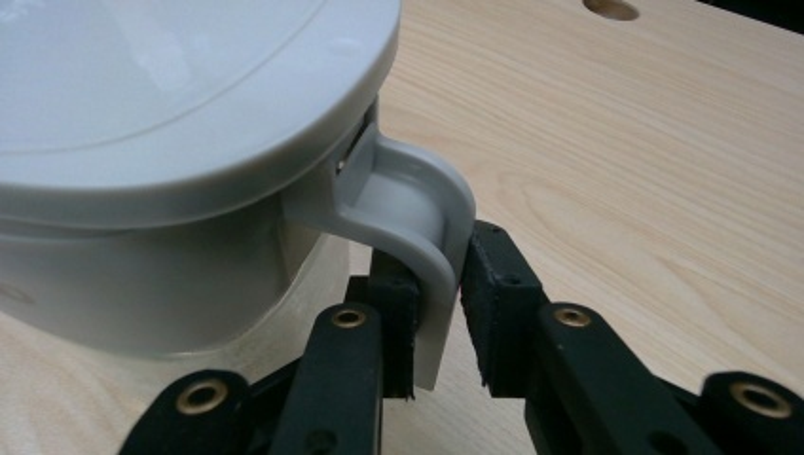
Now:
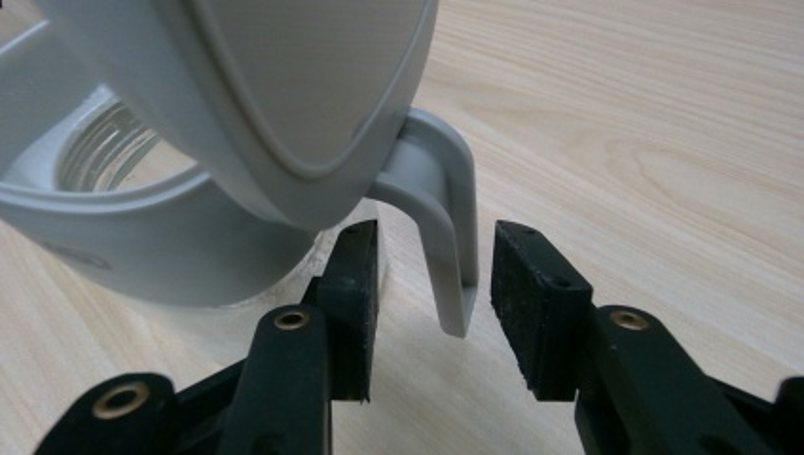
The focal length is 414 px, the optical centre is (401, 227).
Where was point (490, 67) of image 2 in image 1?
[400, 90]
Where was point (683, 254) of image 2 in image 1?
[555, 284]
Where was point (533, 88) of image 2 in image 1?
[439, 115]
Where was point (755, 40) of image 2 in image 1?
[631, 97]
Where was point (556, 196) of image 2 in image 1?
hidden
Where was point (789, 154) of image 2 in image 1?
[648, 199]
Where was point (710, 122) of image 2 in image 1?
[589, 164]
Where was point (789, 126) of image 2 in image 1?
[650, 174]
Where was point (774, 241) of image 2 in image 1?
[631, 275]
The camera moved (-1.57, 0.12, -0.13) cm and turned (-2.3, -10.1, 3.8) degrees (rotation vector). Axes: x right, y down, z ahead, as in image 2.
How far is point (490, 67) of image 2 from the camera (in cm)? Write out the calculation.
In image 1: (400, 90)
Lens distortion: small
Corrected for the turn = (400, 90) rotated by (2.3, 10.1, -3.8) degrees = (464, 67)
Parallax in x = 464 - 490 = -26 px
Pixels from centre = 464 - 401 = 63 px
Depth = (focal length * move right - pixels from centre * move ahead) / parallax = (414 * (-1.57) - 63 * (-0.13)) / (-26) = (-649.98 - (-8.19)) / (-26) = -641.79 / (-26) = 24.7 cm
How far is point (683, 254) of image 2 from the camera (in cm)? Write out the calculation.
In image 1: (555, 284)
Lens distortion: small
Corrected for the turn = (555, 284) rotated by (2.3, 10.1, -3.8) degrees = (647, 258)
Parallax in x = 647 - 683 = -36 px
Pixels from centre = 647 - 401 = 246 px
Depth = (focal length * move right - pixels from centre * move ahead) / parallax = (414 * (-1.57) - 246 * (-0.13)) / (-36) = (-649.98 - (-31.98)) / (-36) = -618 / (-36) = 17.2 cm
